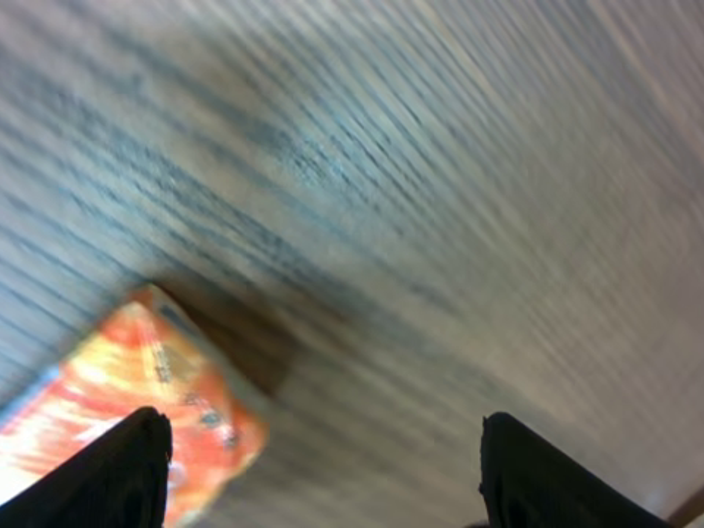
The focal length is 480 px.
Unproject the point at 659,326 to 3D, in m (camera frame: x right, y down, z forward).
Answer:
(0.115, 0.023, 0.181)

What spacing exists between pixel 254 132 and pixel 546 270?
10.6 centimetres

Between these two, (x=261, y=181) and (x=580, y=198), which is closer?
(x=261, y=181)

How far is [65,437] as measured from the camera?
131 mm

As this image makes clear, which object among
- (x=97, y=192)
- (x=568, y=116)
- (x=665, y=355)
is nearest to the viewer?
(x=97, y=192)

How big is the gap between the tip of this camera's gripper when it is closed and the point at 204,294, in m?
0.064

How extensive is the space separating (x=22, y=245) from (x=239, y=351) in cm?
6.6

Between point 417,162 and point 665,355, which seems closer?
point 417,162

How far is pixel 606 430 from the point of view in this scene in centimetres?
18.6

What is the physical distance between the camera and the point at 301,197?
0.139 m

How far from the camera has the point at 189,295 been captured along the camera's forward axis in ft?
0.450

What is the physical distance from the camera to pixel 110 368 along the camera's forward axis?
127mm

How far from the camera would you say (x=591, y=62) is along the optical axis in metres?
0.151

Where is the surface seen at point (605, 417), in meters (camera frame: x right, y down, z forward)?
(0.097, 0.059, 0.185)

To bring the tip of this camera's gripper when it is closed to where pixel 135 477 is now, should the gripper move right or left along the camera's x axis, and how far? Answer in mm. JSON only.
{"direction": "left", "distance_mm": 33}

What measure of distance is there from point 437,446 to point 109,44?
160mm

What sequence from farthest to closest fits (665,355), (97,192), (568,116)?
1. (665,355)
2. (568,116)
3. (97,192)

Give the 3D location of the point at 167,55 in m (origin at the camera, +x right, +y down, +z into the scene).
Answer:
(-0.048, -0.055, 0.122)

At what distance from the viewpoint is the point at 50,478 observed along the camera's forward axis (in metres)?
0.064

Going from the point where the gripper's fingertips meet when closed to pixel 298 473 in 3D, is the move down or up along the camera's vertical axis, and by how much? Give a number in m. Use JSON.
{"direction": "down", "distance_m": 0.036}

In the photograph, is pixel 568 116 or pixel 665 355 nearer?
pixel 568 116

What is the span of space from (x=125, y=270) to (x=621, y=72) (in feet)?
0.541

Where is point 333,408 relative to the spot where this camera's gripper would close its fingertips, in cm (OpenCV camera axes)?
(-0.3, 1.3, 6.2)

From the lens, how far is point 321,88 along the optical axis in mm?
134

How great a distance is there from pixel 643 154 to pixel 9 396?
212 millimetres

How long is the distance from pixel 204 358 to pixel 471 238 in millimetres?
90

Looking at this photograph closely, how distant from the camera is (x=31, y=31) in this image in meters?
0.114
